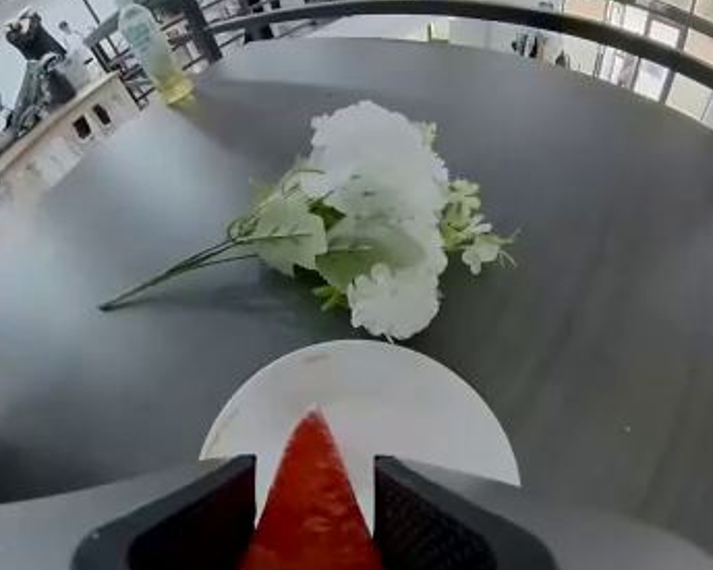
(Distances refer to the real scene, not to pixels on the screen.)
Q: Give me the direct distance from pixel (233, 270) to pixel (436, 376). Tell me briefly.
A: They're about 16 centimetres apart.
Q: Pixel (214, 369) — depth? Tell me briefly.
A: Around 17 centimetres.
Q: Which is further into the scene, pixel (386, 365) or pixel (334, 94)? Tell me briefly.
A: Pixel (334, 94) is further away.
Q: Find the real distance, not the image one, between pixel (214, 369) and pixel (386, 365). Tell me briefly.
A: They're about 11 centimetres apart.
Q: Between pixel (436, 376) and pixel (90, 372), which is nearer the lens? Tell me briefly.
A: Pixel (436, 376) is in front.
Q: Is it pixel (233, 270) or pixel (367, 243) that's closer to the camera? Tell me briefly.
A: The closer one is pixel (367, 243).
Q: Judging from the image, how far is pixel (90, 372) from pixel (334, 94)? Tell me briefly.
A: approx 39 centimetres
